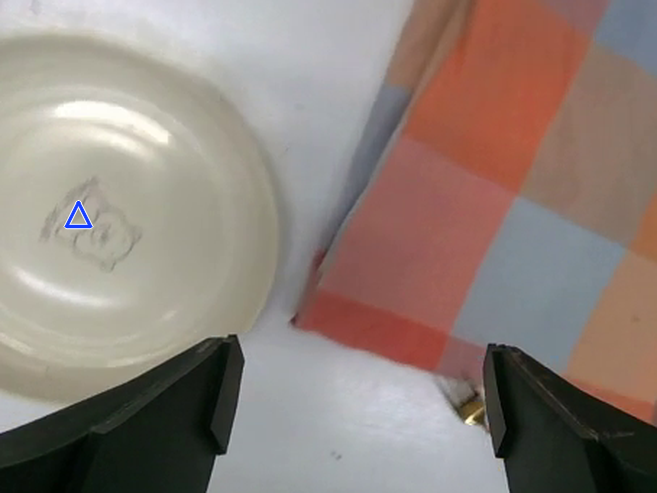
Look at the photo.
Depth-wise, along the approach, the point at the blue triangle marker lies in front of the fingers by 14.6 cm.
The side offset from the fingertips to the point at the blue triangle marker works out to 16.2 cm left.
